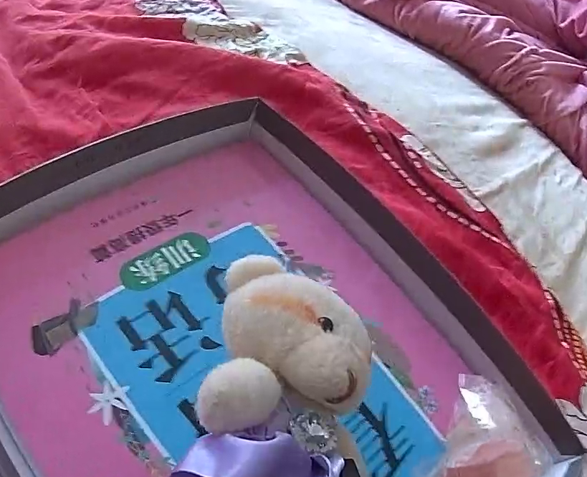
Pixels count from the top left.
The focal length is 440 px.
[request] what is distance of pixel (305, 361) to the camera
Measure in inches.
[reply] 4.4 inches
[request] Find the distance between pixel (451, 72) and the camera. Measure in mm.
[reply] 537 millimeters
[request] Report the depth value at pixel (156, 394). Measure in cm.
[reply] 17.4 centimeters
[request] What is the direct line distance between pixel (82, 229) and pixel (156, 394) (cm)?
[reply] 9.9 centimeters
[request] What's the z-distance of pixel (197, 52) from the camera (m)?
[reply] 0.331 meters
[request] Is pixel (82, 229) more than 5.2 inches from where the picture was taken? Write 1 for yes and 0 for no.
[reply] 1
